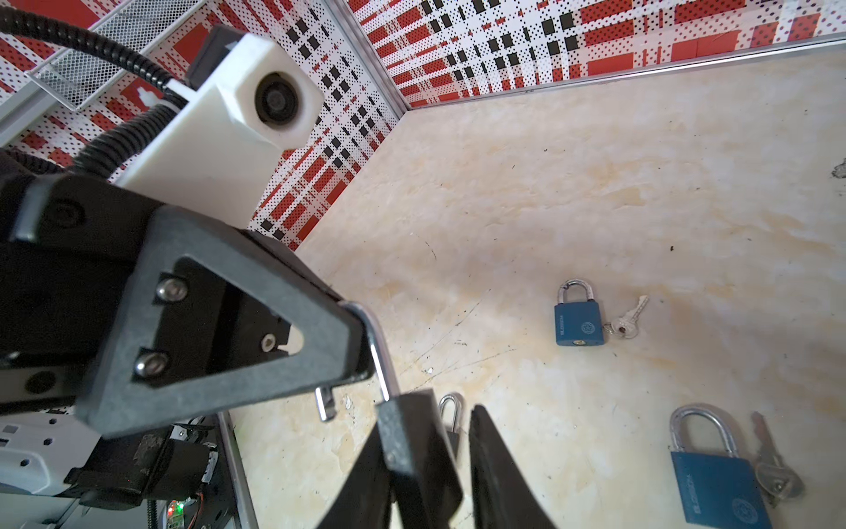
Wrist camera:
The side offset from the fingertips to the dark padlock at 450,397 works out to 25 mm right.
